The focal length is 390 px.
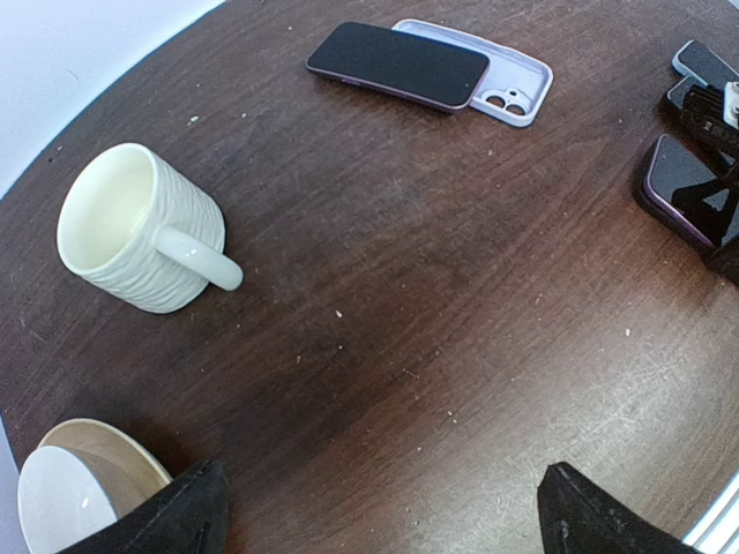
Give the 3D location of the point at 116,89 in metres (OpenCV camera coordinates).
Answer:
(-0.316, -0.239, 0.350)

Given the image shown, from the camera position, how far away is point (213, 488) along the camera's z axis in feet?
0.286

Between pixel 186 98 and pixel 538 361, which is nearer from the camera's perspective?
pixel 538 361

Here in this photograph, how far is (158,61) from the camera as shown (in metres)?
0.351

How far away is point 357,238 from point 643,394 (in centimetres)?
22.4

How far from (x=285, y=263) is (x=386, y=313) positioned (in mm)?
78

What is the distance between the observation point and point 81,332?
0.269m

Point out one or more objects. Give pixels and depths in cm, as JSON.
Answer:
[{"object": "white ribbed mug", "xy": [137, 232], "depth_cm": 18.7}, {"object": "tan plate", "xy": [120, 456], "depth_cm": 21.2}, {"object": "empty lilac phone case", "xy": [508, 90], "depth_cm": 27.8}]

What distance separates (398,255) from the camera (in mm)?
256

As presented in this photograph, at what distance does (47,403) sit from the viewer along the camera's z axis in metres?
0.255

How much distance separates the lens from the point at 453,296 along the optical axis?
245 mm

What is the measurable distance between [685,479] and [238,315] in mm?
339

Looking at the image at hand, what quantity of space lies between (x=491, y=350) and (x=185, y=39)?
46.5 cm

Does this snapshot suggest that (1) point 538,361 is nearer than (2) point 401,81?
Yes

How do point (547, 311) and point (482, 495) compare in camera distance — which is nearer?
point (482, 495)

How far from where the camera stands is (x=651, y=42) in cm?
29.0

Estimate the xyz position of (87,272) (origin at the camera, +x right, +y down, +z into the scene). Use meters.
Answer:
(-0.172, -0.010, 0.185)

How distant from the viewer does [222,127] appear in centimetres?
30.4
